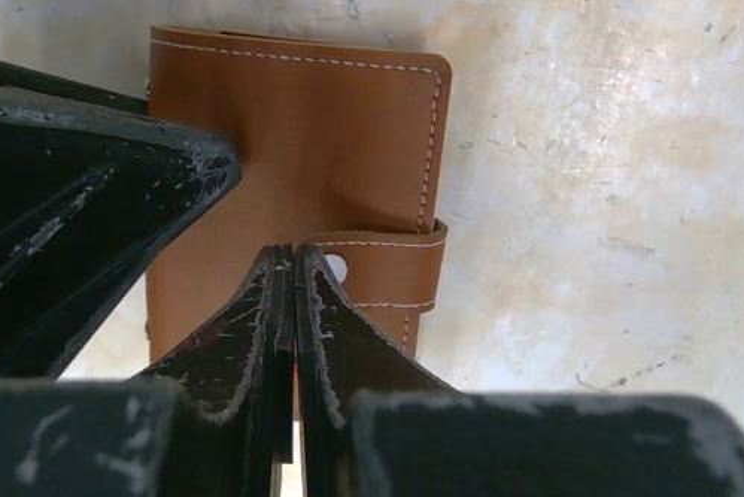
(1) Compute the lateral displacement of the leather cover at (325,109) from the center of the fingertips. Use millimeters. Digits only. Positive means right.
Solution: +8
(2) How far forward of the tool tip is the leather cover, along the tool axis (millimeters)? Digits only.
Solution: 32
